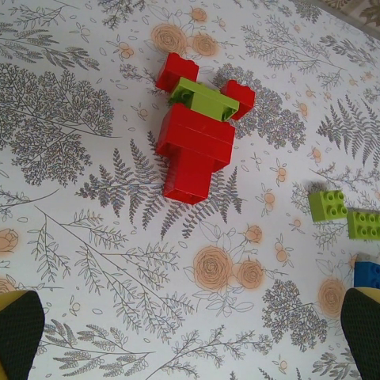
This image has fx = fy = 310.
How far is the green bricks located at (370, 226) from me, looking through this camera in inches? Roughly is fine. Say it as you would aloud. Fourteen inches
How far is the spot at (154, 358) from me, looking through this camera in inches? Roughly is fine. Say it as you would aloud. Ten inches
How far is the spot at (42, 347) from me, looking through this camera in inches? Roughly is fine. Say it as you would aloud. Nine inches
